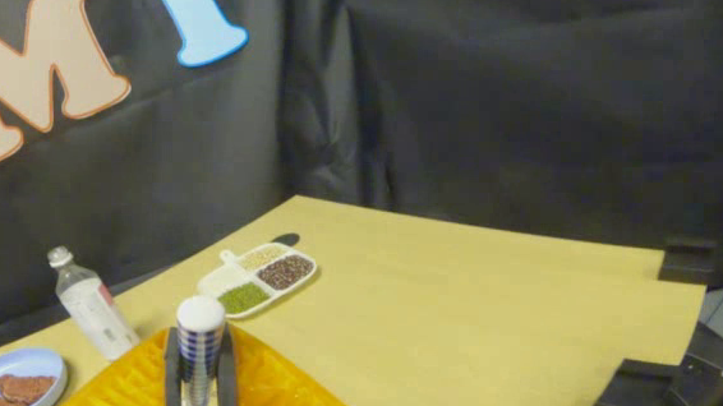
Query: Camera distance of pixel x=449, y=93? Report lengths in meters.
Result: roughly 0.989 meters
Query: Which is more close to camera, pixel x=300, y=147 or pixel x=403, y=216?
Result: pixel x=403, y=216
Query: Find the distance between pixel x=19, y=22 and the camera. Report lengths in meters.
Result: roughly 0.541 meters
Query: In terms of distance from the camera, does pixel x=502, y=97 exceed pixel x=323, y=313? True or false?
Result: true
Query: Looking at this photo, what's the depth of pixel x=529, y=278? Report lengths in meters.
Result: roughly 0.504 meters
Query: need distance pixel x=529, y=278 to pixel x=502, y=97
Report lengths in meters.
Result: roughly 0.557 meters
